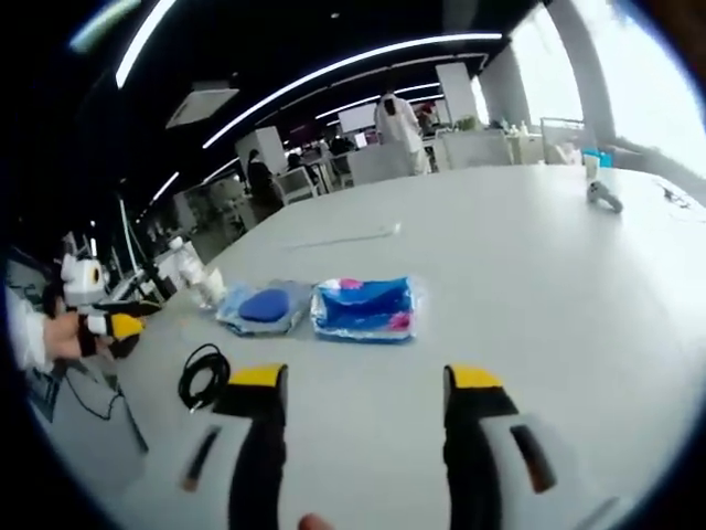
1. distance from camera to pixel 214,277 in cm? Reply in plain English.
About 39.2 cm from the camera.
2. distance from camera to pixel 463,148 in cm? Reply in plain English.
About 122.8 cm from the camera.
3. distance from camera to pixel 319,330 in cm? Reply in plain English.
About 28.1 cm from the camera.
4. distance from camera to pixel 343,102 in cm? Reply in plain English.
About 451.8 cm from the camera.
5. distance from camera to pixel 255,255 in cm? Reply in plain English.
About 64.7 cm from the camera.
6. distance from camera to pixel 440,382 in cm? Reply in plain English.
About 18.3 cm from the camera.
